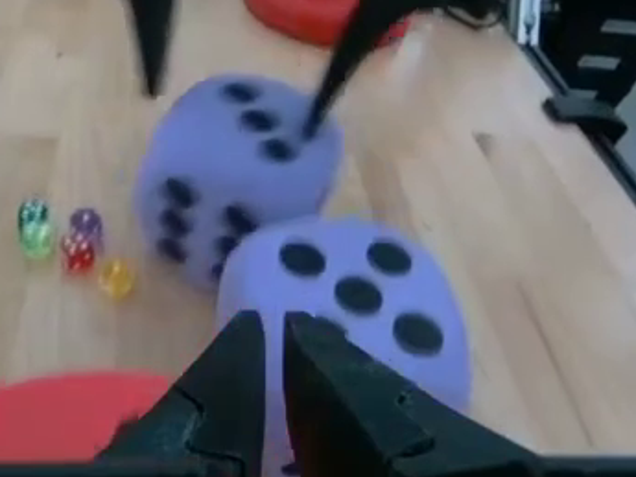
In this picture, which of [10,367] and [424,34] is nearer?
[10,367]

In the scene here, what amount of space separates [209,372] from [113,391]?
0.333 ft

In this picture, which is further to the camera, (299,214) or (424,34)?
(424,34)

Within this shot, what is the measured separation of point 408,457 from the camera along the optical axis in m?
0.061

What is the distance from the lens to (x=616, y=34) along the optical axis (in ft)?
2.271

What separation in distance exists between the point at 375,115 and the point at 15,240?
260 millimetres

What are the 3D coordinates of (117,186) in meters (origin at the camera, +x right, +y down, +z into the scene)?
(-0.115, -0.030, 0.328)

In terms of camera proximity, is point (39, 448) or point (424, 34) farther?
point (424, 34)

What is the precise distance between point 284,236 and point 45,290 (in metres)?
0.130

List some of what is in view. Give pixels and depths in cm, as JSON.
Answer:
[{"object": "red die", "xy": [78, 256], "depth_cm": 28.1}]

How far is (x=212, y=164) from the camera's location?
242 millimetres

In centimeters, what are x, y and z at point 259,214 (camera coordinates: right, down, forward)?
(-2.5, -1.0, 25.0)

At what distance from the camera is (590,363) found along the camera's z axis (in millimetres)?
327

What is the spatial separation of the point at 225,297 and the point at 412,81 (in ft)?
1.024

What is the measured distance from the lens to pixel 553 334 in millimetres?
334

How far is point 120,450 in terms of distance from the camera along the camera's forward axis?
5.8 centimetres

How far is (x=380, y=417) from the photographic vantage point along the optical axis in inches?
2.75

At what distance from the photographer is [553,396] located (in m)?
0.308
